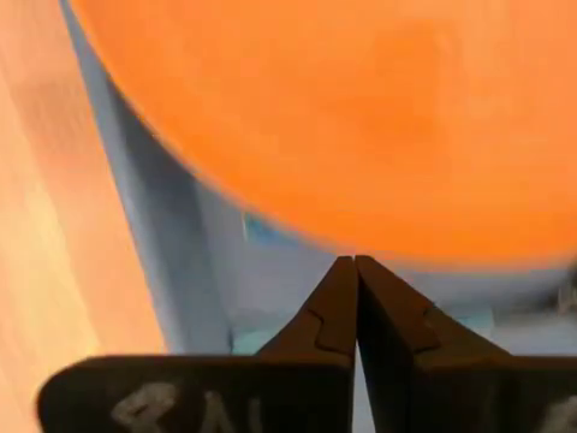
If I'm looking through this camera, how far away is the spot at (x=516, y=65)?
Roughly 12.3 cm from the viewpoint.

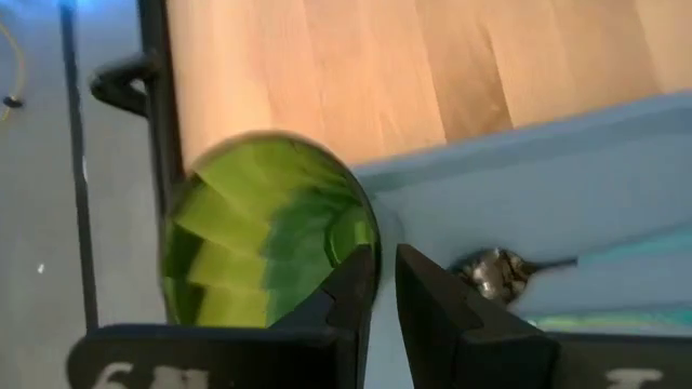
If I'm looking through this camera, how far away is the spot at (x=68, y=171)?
Roughly 134.5 cm from the viewpoint.

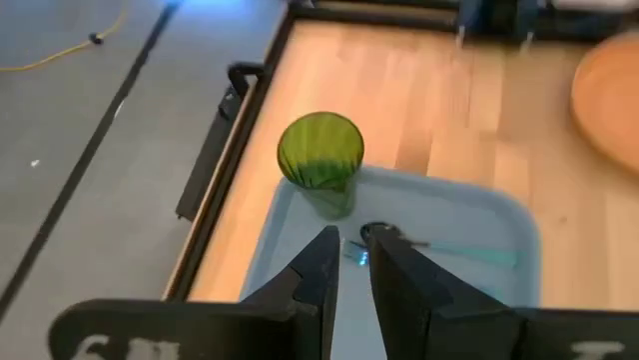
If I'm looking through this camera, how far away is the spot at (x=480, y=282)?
Roughly 42.5 cm from the viewpoint.

